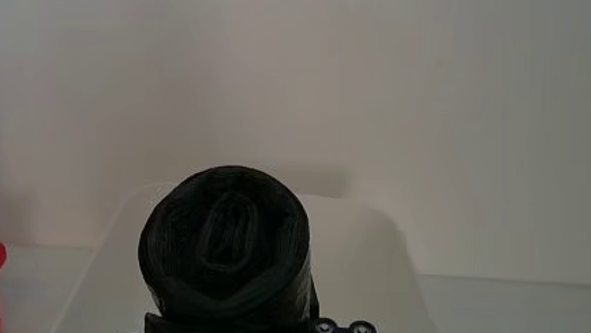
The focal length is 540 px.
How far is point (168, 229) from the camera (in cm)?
12.5
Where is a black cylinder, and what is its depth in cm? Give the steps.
Location: (224, 250)
Edges: (151, 290), (310, 277)
Apparent size = sqrt((310 - 151)^2 + (290 - 277)^2) = 160 px
Physical size ≈ 3.6 cm
Depth = focal length * physical size / apparent size = 540 * 3.6 / 160 = 12.2 cm
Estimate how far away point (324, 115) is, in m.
0.445
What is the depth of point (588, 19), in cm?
39.9
